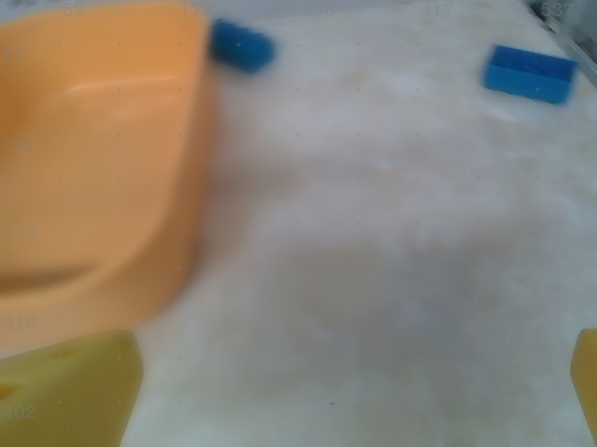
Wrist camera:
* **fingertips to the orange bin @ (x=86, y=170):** 280mm
